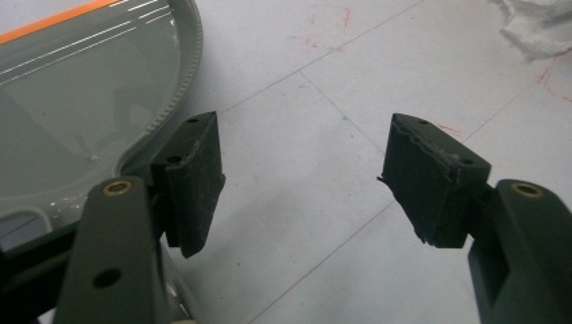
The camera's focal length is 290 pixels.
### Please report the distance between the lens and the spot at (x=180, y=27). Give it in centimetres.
18.4 cm

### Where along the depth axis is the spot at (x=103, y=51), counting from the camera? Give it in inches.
7.0 in

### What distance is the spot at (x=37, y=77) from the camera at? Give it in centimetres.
16.8 cm

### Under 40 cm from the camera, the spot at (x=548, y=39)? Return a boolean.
true

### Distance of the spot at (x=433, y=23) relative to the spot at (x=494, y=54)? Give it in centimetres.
4.4 cm

